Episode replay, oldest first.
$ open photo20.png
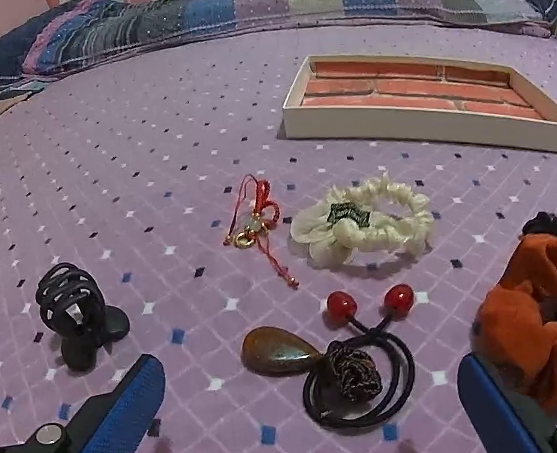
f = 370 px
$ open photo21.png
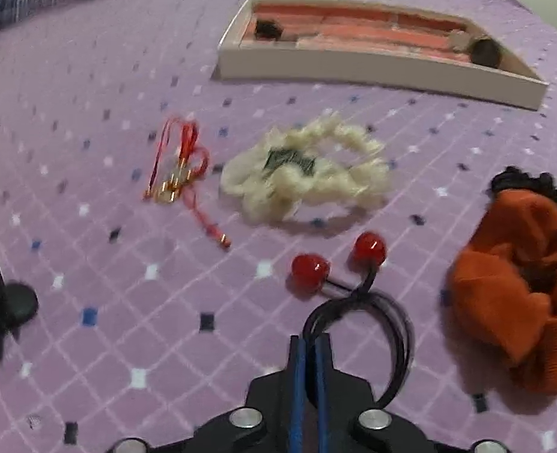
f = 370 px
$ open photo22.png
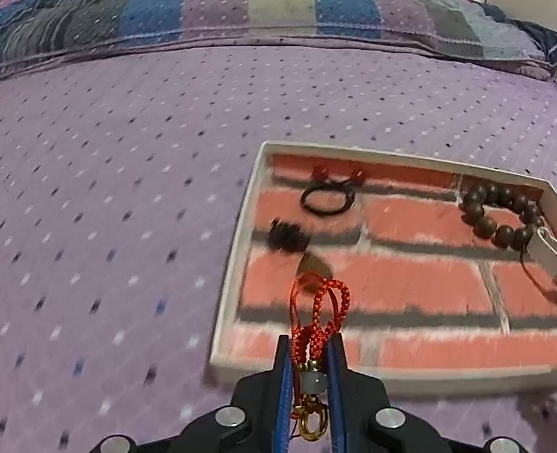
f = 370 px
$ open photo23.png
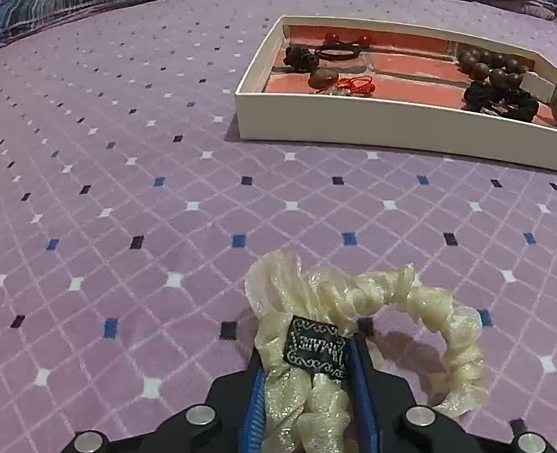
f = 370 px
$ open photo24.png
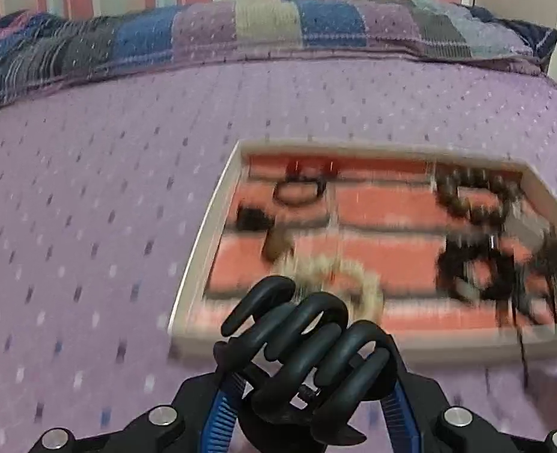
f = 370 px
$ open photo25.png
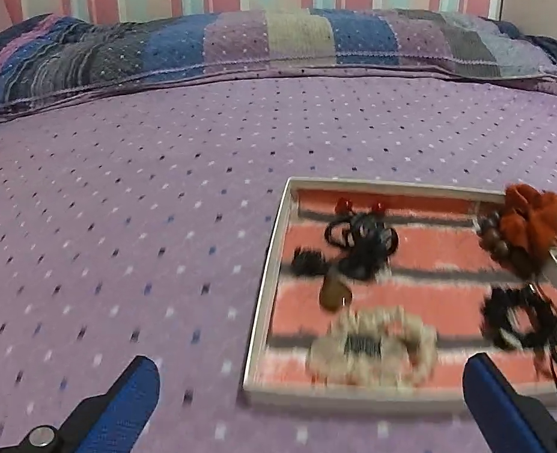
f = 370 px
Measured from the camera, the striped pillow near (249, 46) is 847mm away.
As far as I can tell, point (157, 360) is 255mm from the camera.
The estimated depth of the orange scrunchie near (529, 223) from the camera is 284mm.
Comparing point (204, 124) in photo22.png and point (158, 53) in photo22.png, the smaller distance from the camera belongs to point (204, 124) in photo22.png.
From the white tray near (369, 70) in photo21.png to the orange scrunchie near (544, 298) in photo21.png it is 263mm.
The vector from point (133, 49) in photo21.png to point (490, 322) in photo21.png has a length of 475mm.
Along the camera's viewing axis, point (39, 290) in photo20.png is 169mm out.
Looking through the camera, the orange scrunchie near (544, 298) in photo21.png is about 109mm away.
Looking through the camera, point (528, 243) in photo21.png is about 136mm away.
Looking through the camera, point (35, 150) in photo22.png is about 429mm away.
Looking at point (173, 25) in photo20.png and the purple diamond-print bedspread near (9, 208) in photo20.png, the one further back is point (173, 25) in photo20.png.
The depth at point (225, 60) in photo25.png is 850mm.
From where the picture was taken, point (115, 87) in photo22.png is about 602mm away.
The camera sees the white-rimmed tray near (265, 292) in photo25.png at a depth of 272mm.
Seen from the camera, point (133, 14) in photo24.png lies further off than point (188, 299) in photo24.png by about 900mm.
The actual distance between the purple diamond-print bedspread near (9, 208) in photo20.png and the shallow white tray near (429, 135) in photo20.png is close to 474mm.
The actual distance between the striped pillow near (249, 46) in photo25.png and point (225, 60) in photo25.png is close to 70mm.
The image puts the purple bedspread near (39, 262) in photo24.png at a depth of 292mm.
